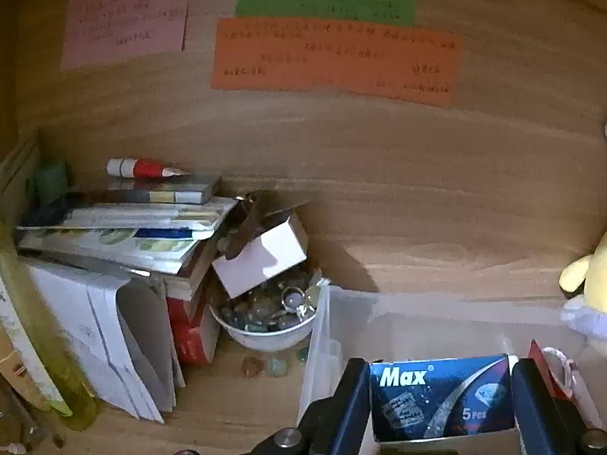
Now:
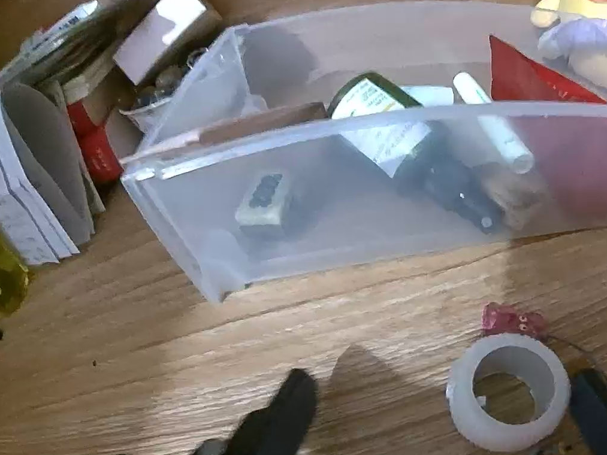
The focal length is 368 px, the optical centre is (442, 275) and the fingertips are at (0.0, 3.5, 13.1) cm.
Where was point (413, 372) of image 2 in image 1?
out of view
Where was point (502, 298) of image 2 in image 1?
out of view
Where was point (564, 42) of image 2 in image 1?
[583, 329]
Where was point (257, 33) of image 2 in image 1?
[347, 300]
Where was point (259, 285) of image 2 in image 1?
out of view
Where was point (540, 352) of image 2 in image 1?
out of view
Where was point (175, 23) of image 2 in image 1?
[276, 260]
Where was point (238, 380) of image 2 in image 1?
out of view
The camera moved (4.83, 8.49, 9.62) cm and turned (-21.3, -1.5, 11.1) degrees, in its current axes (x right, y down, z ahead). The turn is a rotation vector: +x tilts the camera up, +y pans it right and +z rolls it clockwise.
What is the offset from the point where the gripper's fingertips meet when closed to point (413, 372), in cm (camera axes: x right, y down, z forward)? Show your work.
Same point in image 1: out of view, so can't triangulate
Depth by eye ≈ 13.6 cm
Right of the camera = (x − centre x) × depth ÷ focal length = (413 − 442) × 13.6 ÷ 368 = -1.1 cm
Down from the camera = (y − centre y) × depth ÷ focal length = (372 − 275) × 13.6 ÷ 368 = 3.6 cm
From the fingertips = (right, down, depth) − fingertips = (-1.1, 3.6, 13.6) − (0.0, 3.5, 13.1) = (-1.1, 0.1, 0.5) cm
If I closed now, would that point be between the fingertips? yes
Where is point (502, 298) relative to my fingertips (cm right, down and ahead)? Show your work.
Same point in image 1: out of view, so can't triangulate
Depth by eye ≈ 15.7 cm
Right of the camera = (x − centre x) × depth ÷ focal length = (502 − 442) × 15.7 ÷ 368 = 2.6 cm
Down from the camera = (y − centre y) × depth ÷ focal length = (298 − 275) × 15.7 ÷ 368 = 1.0 cm
From the fingertips = (right, down, depth) − fingertips = (2.6, 1.0, 15.7) − (0.0, 3.5, 13.1) = (2.6, -2.5, 2.6) cm
If I closed now, would that point be between the fingertips? no
